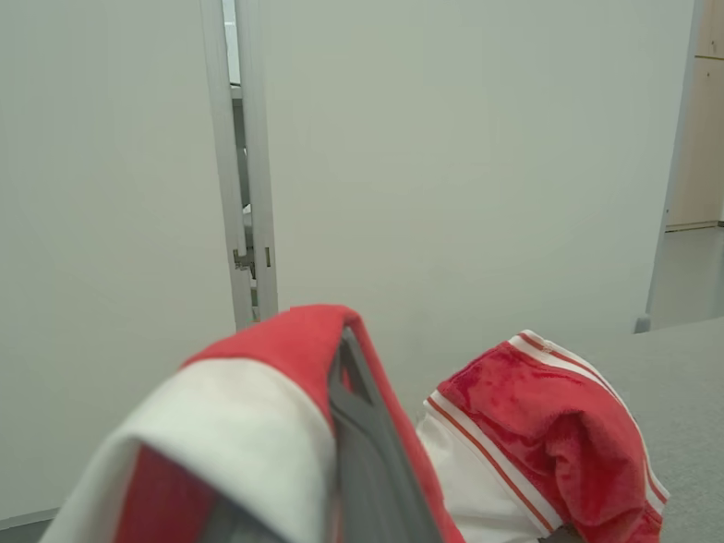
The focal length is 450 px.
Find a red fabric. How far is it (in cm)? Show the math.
Location: (557, 423)
Endpoints: (486, 352), (660, 530)
Apparent size = sqrt((660 - 486)**2 + (530 - 352)**2) = 249 px
Physical size ~ 15.8 cm
Depth = focal length * physical size / apparent size = 450 * 15.8 / 249 = 28.6 cm
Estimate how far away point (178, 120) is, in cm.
68.4
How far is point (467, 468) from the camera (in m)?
0.311
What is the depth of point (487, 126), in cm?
82.1
